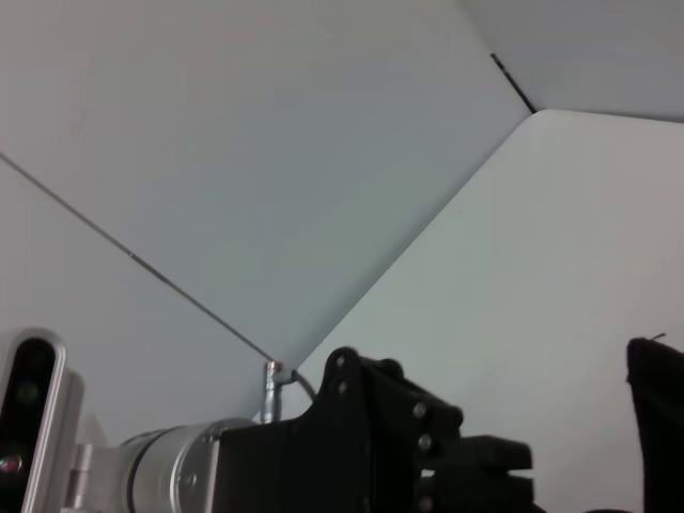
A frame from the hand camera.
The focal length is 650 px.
the point at (648, 238) camera depth: 498mm
the point at (98, 37) camera depth: 578mm
the point at (496, 401) camera depth: 490mm
the point at (465, 344) camera depth: 552mm
the point at (603, 347) camera depth: 458mm
the point at (428, 379) camera depth: 555mm
Distance (the point at (428, 379), the point at (98, 37)): 417mm
the point at (611, 410) camera range: 422mm
